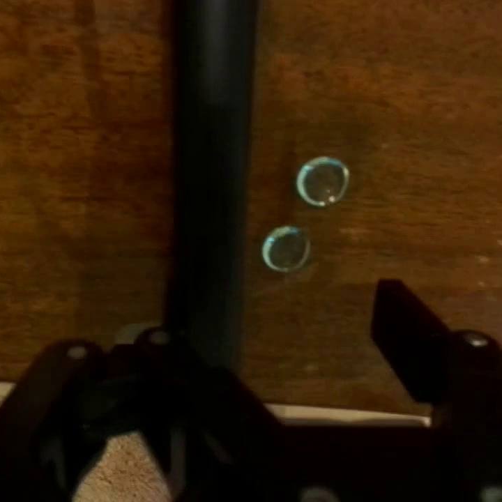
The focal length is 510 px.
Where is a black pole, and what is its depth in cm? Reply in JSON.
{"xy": [214, 23], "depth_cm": 15.3}
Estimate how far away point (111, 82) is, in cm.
16.6
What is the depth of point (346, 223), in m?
0.21
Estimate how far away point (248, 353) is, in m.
0.23
